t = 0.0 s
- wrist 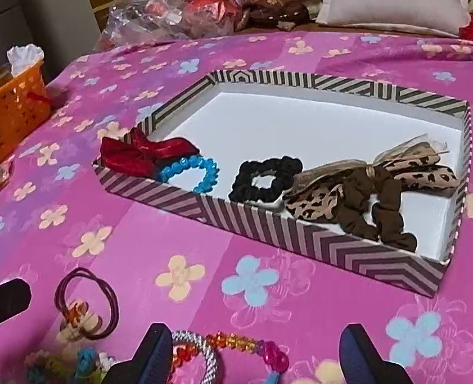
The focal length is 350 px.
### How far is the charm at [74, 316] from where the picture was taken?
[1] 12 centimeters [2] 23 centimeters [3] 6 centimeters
[2]

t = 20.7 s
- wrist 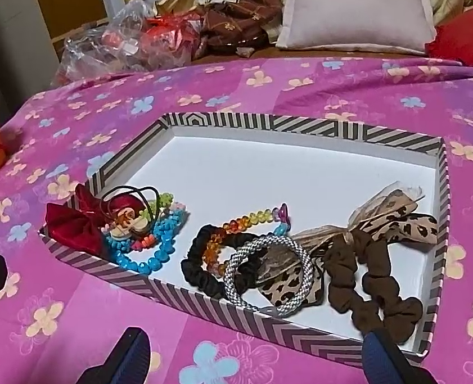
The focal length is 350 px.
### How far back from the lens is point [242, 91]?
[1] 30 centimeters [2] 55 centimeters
[2]

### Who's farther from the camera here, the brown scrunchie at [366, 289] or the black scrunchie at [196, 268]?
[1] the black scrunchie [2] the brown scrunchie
[1]

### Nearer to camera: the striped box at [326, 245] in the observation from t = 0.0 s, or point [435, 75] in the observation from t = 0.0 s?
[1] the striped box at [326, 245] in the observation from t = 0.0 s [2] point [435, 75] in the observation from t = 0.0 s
[1]

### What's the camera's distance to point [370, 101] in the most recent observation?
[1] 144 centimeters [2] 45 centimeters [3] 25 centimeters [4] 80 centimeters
[2]

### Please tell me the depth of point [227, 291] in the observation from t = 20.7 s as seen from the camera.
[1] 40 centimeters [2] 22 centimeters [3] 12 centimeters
[2]

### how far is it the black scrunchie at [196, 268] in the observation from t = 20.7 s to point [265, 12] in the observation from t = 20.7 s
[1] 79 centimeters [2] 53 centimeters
[1]

